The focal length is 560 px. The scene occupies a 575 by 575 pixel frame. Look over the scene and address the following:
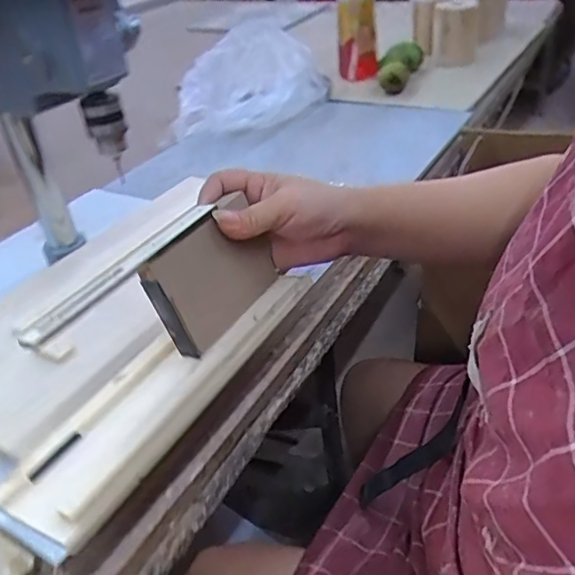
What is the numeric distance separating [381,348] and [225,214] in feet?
2.79

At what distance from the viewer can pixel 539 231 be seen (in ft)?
0.93

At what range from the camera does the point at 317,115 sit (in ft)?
2.90

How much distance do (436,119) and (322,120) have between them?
0.18 meters

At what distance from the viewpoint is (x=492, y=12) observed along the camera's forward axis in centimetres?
107.9

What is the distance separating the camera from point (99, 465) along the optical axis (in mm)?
302

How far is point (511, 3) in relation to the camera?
1.16 meters

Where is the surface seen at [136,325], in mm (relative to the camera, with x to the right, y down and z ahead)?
(-125, 31, 463)

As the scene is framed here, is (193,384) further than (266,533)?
No

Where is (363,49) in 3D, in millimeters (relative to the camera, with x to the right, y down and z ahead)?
(132, -413, 976)

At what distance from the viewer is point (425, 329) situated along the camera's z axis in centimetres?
70.1

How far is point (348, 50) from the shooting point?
96.4 cm

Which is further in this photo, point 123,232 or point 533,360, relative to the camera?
point 123,232

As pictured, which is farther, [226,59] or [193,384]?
[226,59]

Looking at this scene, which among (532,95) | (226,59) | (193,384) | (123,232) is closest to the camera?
(193,384)

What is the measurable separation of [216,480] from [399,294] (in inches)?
30.74

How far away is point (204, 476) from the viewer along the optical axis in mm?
415

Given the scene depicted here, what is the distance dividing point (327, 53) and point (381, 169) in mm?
695

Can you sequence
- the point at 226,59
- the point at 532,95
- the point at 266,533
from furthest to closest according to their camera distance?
the point at 532,95, the point at 266,533, the point at 226,59

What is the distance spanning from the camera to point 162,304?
353mm

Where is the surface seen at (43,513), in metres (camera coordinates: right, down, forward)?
(-0.126, 0.117, 0.291)

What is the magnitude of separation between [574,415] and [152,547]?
0.952 feet

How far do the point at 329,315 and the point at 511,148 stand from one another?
1.268 feet
